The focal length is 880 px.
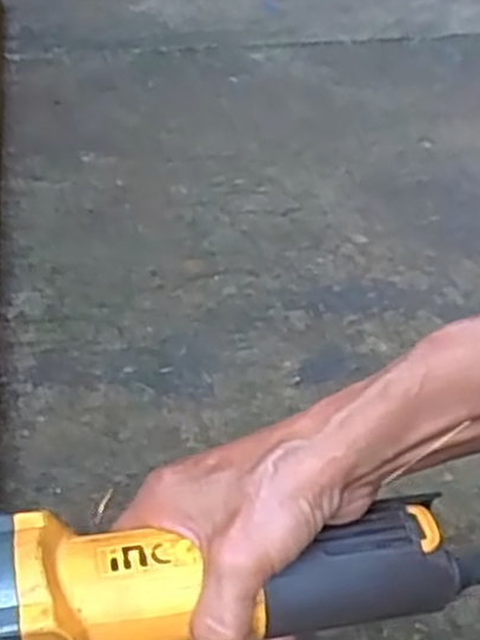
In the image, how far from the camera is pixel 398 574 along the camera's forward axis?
15.46 inches

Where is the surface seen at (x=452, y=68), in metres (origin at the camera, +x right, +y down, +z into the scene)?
(0.285, -0.336, 1.261)

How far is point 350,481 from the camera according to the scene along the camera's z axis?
0.372 m

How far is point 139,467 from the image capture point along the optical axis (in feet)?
1.955

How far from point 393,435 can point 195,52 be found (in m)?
0.955

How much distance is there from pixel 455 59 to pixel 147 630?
3.594ft

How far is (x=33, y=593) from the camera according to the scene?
34.9cm

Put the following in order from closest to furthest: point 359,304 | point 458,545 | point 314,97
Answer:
point 458,545 → point 359,304 → point 314,97

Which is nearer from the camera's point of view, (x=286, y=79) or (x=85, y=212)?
(x=85, y=212)

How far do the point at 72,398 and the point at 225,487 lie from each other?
0.984 ft

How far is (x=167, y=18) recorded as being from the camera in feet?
4.436

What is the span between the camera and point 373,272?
2.652 ft

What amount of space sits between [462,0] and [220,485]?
1.293 m

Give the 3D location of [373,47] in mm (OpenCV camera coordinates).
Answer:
(185, -377, 1302)

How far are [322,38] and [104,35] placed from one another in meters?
0.304

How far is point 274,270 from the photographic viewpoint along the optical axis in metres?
0.806

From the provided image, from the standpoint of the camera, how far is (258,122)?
3.479 ft

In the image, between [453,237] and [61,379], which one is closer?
[61,379]

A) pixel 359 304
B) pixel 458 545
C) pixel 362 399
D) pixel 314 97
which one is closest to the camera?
pixel 362 399

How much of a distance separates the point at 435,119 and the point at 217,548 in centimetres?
85.2

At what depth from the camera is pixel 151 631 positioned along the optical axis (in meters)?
0.367

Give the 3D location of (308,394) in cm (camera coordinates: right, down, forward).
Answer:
(5.2, 5.7, 66.9)
